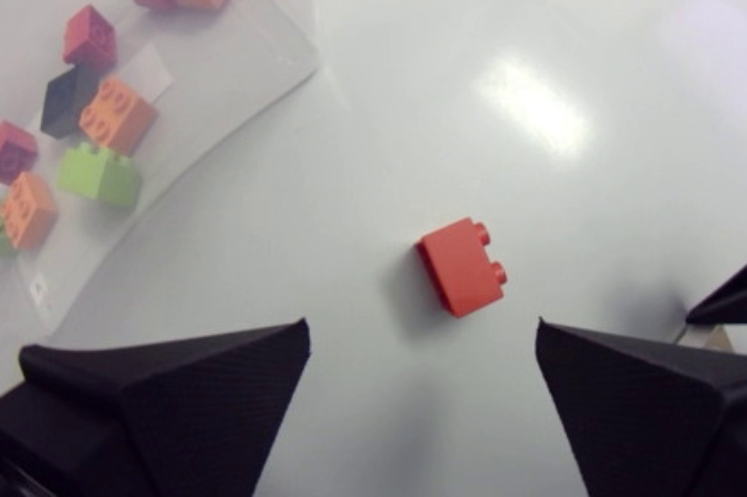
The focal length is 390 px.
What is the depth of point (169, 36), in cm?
7.8
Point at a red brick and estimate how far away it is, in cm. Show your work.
Position in the image: (463, 269)
Opposite edges: (446, 227), (482, 307)
Size in pixels = √((482 − 446)² + (307 − 227)²) = 88 px
Physical size ≈ 3.1 cm
Distance = focal length × physical size / size in pixels = 390 × 3.1 / 88 = 13.7 cm
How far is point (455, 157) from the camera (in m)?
0.169
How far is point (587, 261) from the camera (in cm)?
17.1
